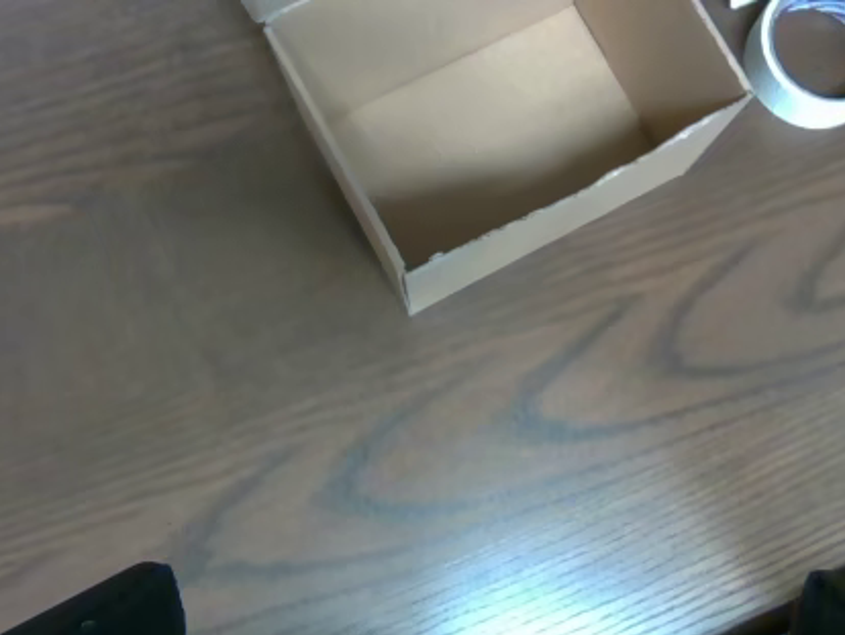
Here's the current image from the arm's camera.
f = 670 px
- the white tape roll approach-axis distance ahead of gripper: 36.1cm
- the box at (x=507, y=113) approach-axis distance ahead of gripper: 36.6cm
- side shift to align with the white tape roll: 20.1cm to the right
